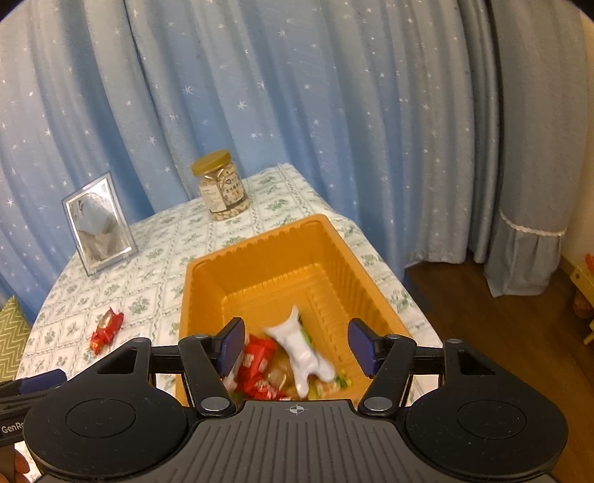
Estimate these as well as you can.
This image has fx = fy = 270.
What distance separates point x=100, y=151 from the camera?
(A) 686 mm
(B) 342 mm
A
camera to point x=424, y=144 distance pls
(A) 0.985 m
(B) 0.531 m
A
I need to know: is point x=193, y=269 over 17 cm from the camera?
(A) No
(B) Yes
B
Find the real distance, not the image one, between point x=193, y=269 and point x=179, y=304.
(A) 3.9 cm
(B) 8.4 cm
B
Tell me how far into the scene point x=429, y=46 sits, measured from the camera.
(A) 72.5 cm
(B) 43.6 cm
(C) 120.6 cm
A
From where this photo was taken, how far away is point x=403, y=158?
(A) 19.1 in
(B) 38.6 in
B
